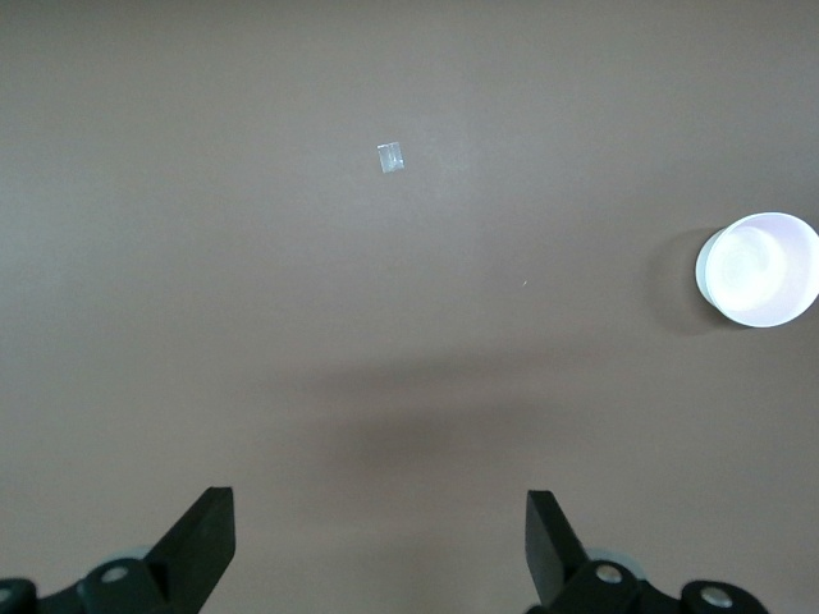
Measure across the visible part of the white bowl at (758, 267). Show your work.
Physical span ≈ 12.0 cm
Edges: (757, 214), (757, 326)
Span in pixels = 326 − 214 = 112 px
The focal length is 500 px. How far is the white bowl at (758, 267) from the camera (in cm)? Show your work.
Distance = focal length × physical span ÷ span in pixels = 500 × 12.0 ÷ 112 = 53.6 cm
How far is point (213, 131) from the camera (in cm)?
55.0
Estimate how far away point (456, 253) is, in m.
0.561
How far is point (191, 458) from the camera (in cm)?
60.9
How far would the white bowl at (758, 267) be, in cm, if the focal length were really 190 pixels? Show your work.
Distance = focal length × physical span ÷ span in pixels = 190 × 12.0 ÷ 112 = 20.4 cm
